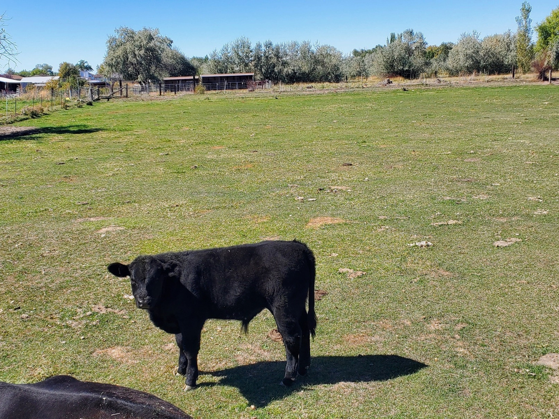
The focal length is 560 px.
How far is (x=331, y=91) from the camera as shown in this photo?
5382 cm

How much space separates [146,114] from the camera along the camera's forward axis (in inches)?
1489

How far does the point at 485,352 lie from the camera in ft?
20.2

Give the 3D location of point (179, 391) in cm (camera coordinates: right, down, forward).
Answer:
(-99, 181, 548)

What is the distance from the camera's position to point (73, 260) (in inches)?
363

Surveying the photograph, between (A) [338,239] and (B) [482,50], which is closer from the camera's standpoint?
(A) [338,239]

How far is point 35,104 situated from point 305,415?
4385 centimetres

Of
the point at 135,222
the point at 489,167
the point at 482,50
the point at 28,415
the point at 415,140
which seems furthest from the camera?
the point at 482,50

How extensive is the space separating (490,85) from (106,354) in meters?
48.7

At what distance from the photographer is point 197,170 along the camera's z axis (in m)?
17.4

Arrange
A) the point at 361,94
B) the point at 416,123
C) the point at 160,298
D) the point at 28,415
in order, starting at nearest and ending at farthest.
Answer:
the point at 28,415 → the point at 160,298 → the point at 416,123 → the point at 361,94

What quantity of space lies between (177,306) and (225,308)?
0.49 metres

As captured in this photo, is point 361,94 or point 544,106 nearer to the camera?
point 544,106

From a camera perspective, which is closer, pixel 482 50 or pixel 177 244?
pixel 177 244

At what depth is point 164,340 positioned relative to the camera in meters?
6.57

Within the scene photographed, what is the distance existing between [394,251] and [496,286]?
1.90m

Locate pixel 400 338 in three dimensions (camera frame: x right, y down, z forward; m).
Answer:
(1.38, 1.49, 6.53)

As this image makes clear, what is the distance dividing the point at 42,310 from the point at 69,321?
0.58m

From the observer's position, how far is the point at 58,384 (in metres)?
3.88

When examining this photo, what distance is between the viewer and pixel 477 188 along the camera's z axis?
14.0 meters

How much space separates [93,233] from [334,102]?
32.2 metres

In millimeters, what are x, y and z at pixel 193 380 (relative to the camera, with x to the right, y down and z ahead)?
(-863, 1707, 5510)

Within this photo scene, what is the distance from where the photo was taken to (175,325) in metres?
5.64
